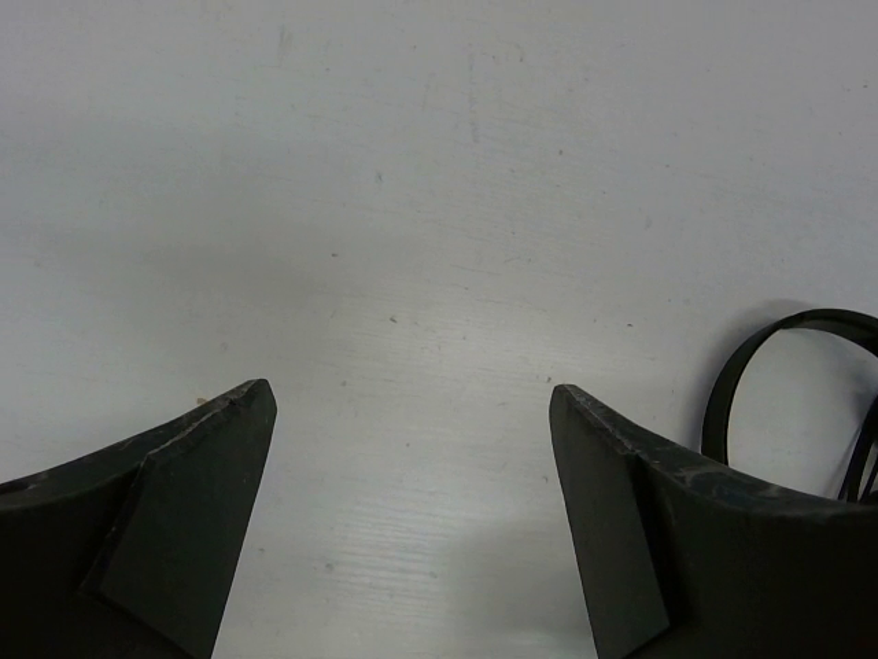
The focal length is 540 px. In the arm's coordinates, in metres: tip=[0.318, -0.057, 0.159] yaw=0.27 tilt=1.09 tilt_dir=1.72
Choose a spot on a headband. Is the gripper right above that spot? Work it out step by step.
Headband: pixel (736, 364)
Going straight down, the gripper lands at: (361, 414)
Offset right in the image: about 0.218 m
Offset up in the image: about 0.031 m
Image right, in the arm's axes = (cos(yaw), sin(yaw)) = (cos(0.27), sin(0.27)) = (0.964, 0.267)
Image up, in the arm's axes = (-sin(yaw), cos(yaw)) = (-0.267, 0.964)
Move = offset right * image right + offset up * image up = 0.218 * (0.964, 0.267) + 0.031 * (-0.267, 0.964) = (0.202, 0.088) m
Goal = tip + move = (0.318, -0.057) + (0.202, 0.088) = (0.520, 0.031) m
Length of the move = sqrt(0.202^2 + 0.088^2) = 0.220 m
Lined up (within 0.02 m)? 0.220 >= 0.02, so no
